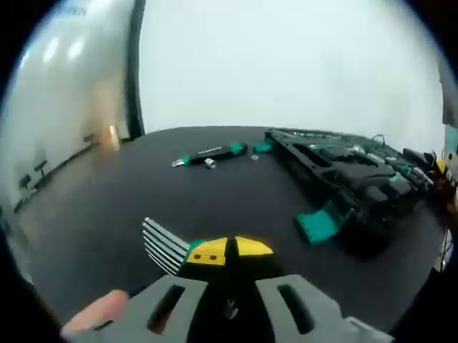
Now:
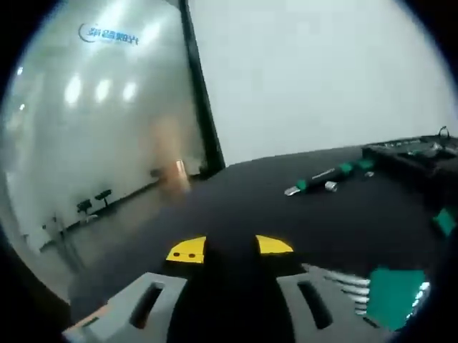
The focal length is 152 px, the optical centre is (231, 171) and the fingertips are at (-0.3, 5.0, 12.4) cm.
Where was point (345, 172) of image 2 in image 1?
[234, 152]
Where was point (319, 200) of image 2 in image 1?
[194, 174]
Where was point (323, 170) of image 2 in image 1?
[212, 147]
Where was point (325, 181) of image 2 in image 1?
[207, 157]
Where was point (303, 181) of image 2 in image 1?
[188, 155]
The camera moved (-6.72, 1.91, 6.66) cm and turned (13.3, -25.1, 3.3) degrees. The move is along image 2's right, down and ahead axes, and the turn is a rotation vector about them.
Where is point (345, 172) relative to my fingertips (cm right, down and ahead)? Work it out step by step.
In image 1: (234, 152)
Lens distortion: too large to triangulate
Depth by eye ≈ 21.0 cm
Right of the camera ≈ 19.8 cm
Down from the camera ≈ 0.3 cm
Offset = (right, down, depth) − fingertips = (19.8, 0.3, 21.0) − (-0.3, 5.0, 12.4) = (20.1, -4.7, 8.6) cm
Would closing now pinch that exact spot? no
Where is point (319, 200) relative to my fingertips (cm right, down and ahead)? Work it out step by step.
In image 1: (194, 174)
Lens distortion: too large to triangulate
Depth by eye ≈ 18.2 cm
Right of the camera ≈ 12.2 cm
Down from the camera ≈ 4.1 cm
Offset = (right, down, depth) − fingertips = (12.2, 4.1, 18.2) − (-0.3, 5.0, 12.4) = (12.5, -0.9, 5.8) cm
Would closing now pinch that exact spot? no
